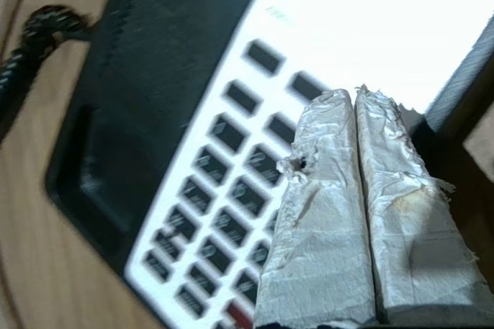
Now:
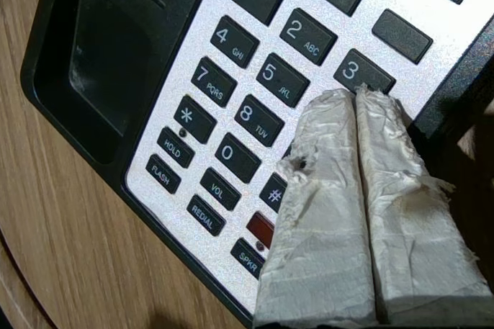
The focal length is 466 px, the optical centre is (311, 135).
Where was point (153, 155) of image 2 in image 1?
[151, 250]
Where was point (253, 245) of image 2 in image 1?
[231, 325]
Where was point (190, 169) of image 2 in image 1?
[180, 263]
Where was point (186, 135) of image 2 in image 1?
[177, 235]
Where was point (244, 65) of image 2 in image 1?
[222, 183]
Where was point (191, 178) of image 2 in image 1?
[181, 270]
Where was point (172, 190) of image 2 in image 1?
[166, 279]
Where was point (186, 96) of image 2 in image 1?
[177, 205]
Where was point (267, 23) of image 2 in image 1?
[239, 151]
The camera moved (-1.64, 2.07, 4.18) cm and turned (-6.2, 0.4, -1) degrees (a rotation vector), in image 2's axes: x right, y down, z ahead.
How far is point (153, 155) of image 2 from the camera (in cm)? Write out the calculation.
Match in image 1: (151, 250)
Lens distortion: small
Corrected for the turn = (151, 250) rotated by (6.2, -0.4, 1) degrees = (149, 195)
Disparity in y = 195 − 155 = 40 px
Pixels from centre = 195 − 135 = 60 px
Depth = (focal length × move down − pixels from centre × move ahead) ÷ disparity = (466 × 2.07 − 60 × 4.18) ÷ 40 = (964.62 − 250.8) ÷ 40 = 713.82 ÷ 40 = 17.8 cm
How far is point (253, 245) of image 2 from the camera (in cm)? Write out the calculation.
Match in image 1: (231, 325)
Lens distortion: small
Corrected for the turn = (231, 325) rotated by (6.2, -0.4, 1) degrees = (228, 267)
Disparity in x = 228 − 253 = -25 px
Pixels from centre = 228 − 311 = -83 px
Depth = (focal length × move right − pixels from centre × move ahead) ÷ disparity = (466 × (-1.64) − (-83) × 4.18) ÷ (-25) = (-764.24 − (-346.94)) ÷ (-25) = -417.3 ÷ (-25) = 16.7 cm
